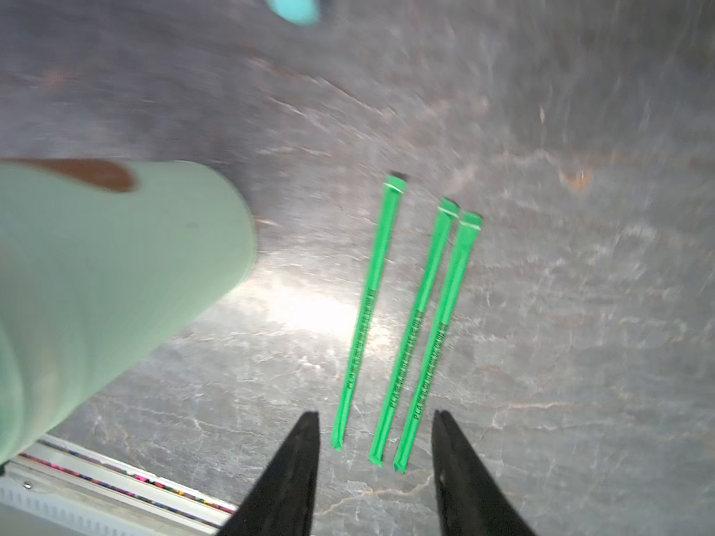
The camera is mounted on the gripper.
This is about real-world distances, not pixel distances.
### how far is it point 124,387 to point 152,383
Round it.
0.03 meters

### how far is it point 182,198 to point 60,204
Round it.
0.06 meters

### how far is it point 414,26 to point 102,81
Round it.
0.22 meters

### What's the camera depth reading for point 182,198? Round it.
0.18 meters

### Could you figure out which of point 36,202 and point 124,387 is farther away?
Point 124,387

